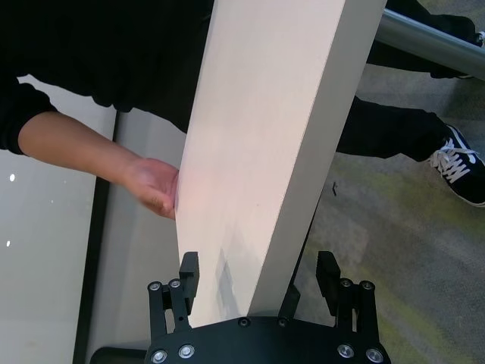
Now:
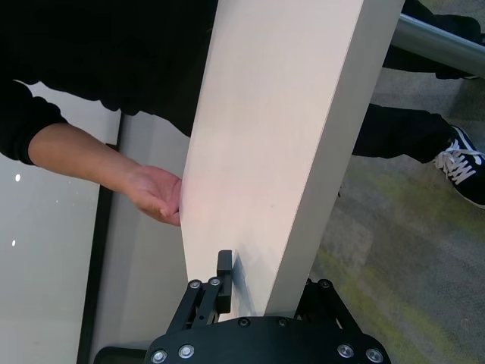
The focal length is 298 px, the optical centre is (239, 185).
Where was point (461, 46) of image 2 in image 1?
[454, 45]
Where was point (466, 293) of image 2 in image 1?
[460, 290]
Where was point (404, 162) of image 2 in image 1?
[399, 161]
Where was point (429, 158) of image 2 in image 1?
[424, 157]
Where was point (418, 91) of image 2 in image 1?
[413, 90]
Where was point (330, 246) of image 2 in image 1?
[326, 245]
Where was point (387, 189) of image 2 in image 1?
[383, 188]
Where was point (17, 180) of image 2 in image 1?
[12, 180]
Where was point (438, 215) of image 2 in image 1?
[433, 214]
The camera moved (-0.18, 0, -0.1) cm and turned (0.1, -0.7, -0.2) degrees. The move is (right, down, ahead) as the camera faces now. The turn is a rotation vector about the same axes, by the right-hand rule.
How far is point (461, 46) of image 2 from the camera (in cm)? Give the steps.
Match in image 1: (454, 45)
Lens distortion: small
Without the rotation = (454, 45) rotated by (-0.1, 0.7, 0.2) degrees = (460, 45)
Parallax in x = 460 - 461 = -1 px, too small to triangulate
Depth by eye: about 31.4 cm
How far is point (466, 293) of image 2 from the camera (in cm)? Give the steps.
Match in image 1: (460, 290)
Lens distortion: small
Without the rotation = (460, 290) rotated by (-0.1, 0.7, 0.2) degrees = (465, 292)
Parallax in x = 465 - 466 = -1 px, too small to triangulate
Depth by eye: about 78.9 cm
